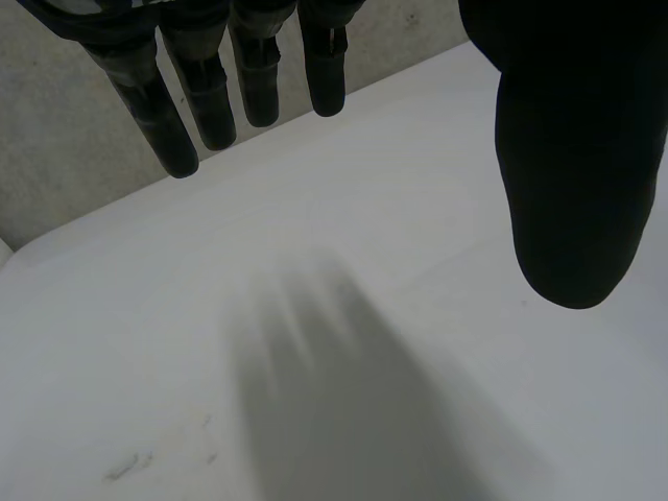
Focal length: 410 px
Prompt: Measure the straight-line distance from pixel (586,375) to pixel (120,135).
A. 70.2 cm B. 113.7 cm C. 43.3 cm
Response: A. 70.2 cm

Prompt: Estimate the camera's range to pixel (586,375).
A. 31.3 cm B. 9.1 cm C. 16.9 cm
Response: C. 16.9 cm

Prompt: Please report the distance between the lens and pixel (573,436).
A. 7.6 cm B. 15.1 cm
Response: B. 15.1 cm

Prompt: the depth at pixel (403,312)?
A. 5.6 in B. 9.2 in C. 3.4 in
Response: B. 9.2 in

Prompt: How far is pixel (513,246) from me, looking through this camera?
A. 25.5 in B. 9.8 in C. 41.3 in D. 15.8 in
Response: B. 9.8 in

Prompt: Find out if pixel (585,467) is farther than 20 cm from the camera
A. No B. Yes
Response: A. No

